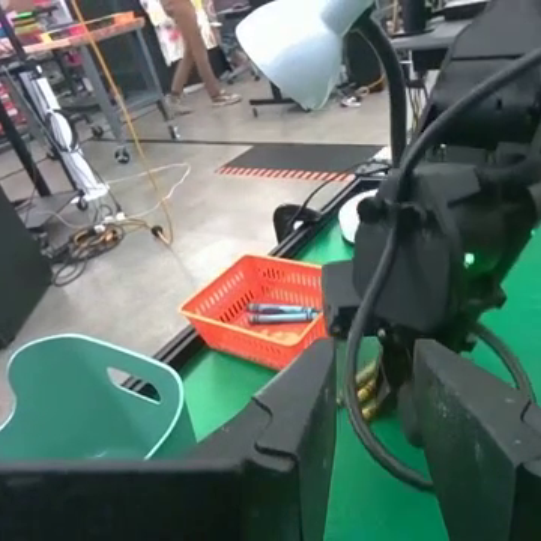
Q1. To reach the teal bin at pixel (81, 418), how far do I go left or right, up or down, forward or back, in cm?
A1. left 21.4, then down 18.9, then forward 23.3

